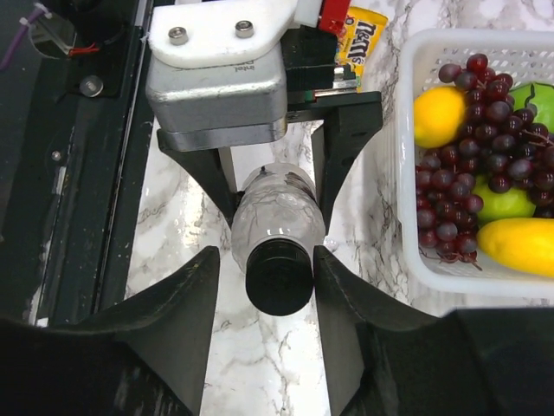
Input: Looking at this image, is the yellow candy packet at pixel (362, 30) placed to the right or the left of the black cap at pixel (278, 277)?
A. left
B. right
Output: B. right
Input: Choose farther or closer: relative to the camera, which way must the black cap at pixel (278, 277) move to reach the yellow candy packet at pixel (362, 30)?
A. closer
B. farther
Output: B. farther
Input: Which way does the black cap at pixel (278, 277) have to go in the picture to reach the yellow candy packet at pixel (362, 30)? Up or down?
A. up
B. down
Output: A. up
